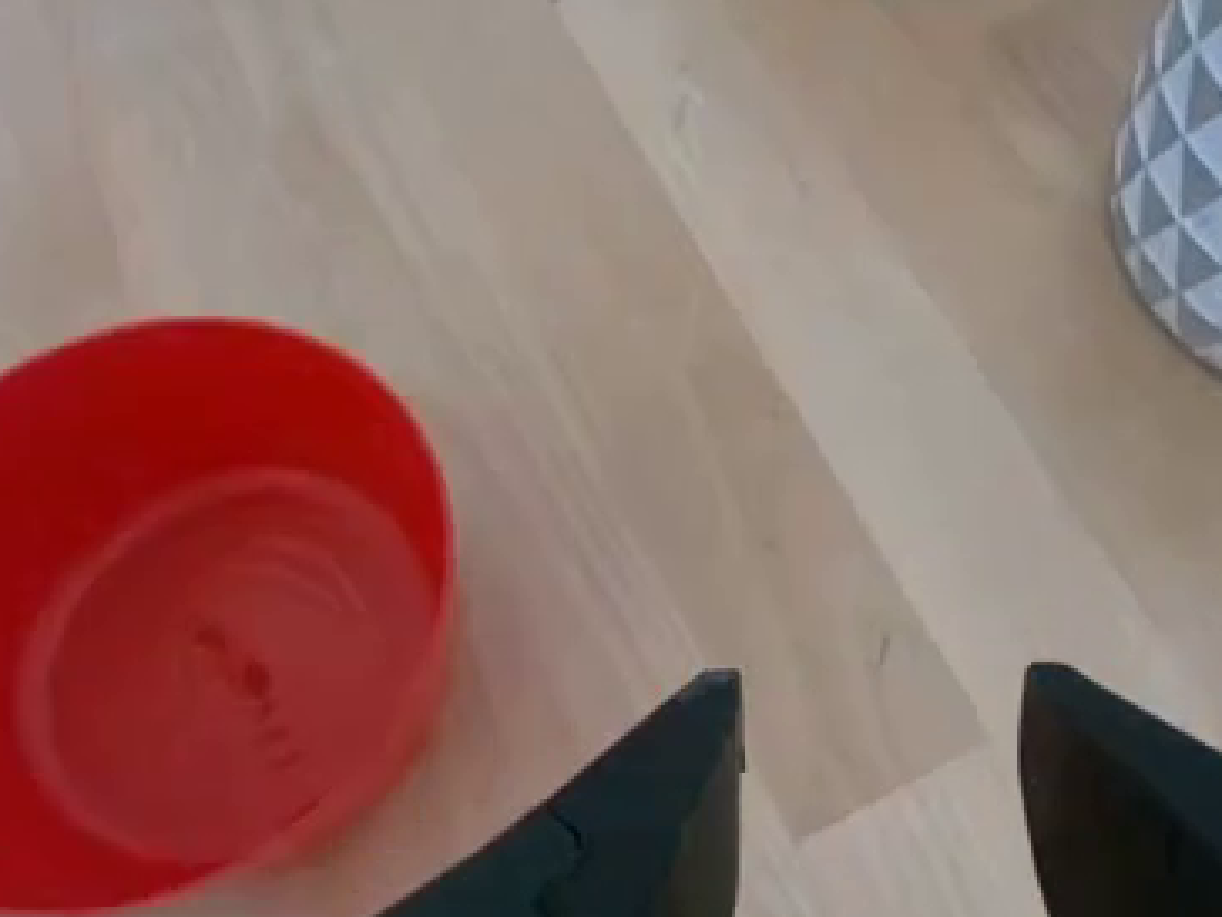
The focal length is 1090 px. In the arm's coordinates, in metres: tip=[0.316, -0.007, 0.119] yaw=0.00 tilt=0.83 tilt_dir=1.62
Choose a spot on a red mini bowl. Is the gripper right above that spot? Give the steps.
Red mini bowl: pixel (125, 633)
Spot straight below the gripper: (853, 890)
Error right in the picture ~ -0.162 m
Error up in the picture ~ 0.054 m
Picture right, in the arm's axes = (cos(yaw), sin(yaw)) = (cos(0.00), sin(0.00)) = (1.000, 0.000)
Picture up, in the arm's axes = (-sin(yaw), cos(yaw)) = (0.000, 1.000)
Move = error right * picture right + error up * picture up = -0.162 * (1.000, 0.000) + 0.054 * (0.000, 1.000) = (-0.162, 0.054) m
New position = tip + move = (0.316, -0.007) + (-0.162, 0.054) = (0.154, 0.047) m
Distance to move = sqrt((-0.162)**2 + 0.054**2) = 0.171 m
Lined up (within 0.02 m)? 0.171 >= 0.02, so no
